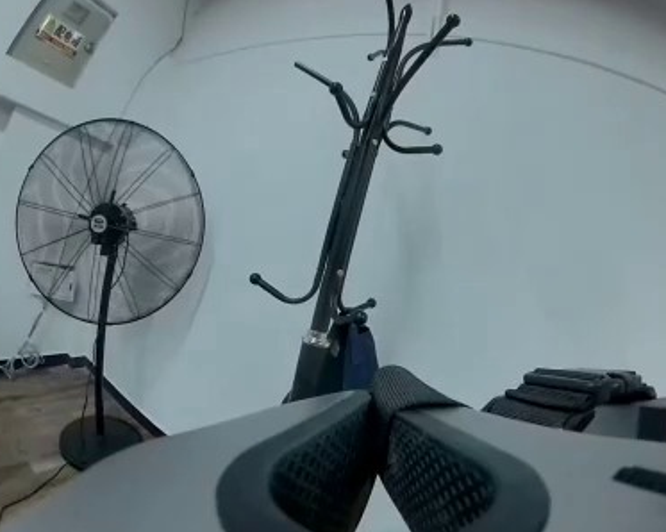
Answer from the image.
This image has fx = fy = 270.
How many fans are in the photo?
One fan
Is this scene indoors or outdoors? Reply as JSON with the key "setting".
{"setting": "indoors"}
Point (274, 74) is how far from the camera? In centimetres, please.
The camera is 120.7 cm from point (274, 74).
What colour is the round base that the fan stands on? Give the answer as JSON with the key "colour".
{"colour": "black"}
